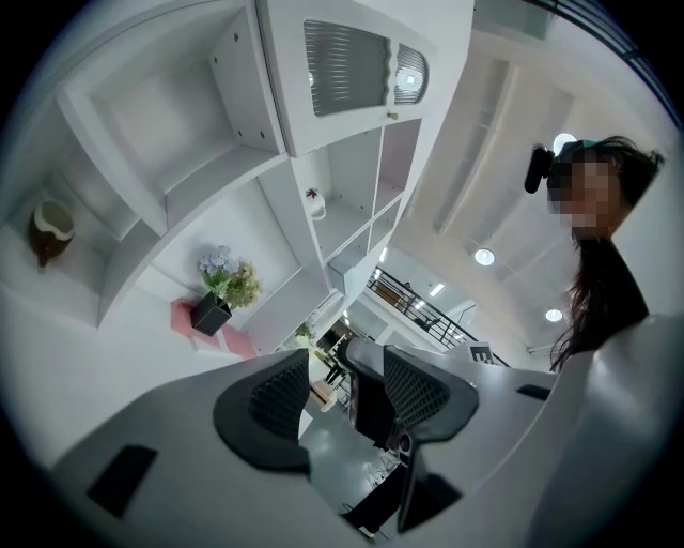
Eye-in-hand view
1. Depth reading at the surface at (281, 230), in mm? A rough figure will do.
about 677mm
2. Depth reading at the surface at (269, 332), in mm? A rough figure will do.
about 779mm
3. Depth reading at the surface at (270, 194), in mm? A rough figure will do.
about 474mm
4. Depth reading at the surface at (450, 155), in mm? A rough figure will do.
about 3487mm
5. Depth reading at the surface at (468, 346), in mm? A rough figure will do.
about 143mm
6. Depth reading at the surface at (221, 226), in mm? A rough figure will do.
about 455mm
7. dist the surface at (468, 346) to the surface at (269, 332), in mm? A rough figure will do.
about 863mm
